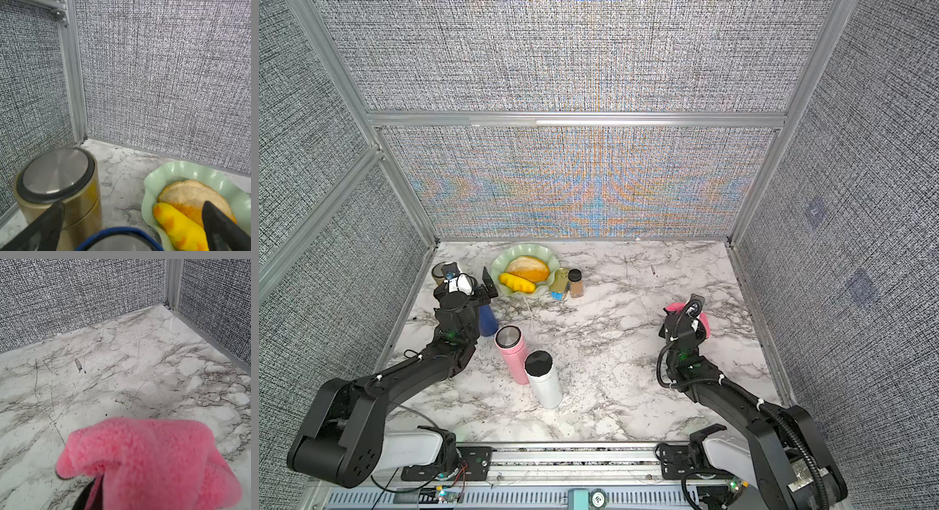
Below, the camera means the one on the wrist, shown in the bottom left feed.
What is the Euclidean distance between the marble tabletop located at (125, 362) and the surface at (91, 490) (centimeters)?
I get 28.4 cm.
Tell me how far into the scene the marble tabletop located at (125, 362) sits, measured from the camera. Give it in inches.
Approximately 13.4 in.
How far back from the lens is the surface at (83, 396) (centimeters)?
The depth is 29.6 cm.
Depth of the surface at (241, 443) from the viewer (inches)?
About 8.2 in from the camera.
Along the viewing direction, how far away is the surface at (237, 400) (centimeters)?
It's 24.9 cm away.
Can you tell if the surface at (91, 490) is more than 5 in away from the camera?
Nope
